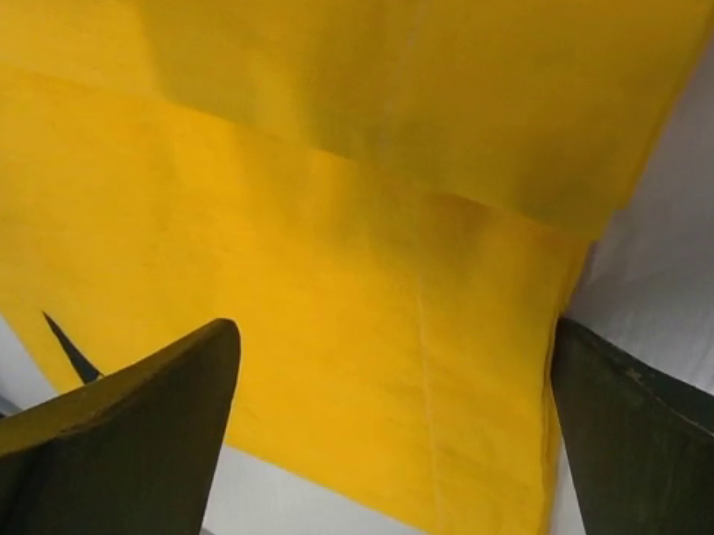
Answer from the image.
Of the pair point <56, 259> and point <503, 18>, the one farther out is point <56, 259>.
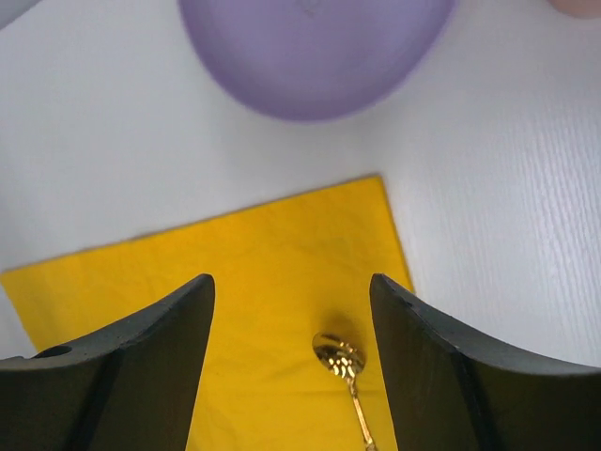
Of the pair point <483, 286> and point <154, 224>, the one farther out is point <154, 224>.
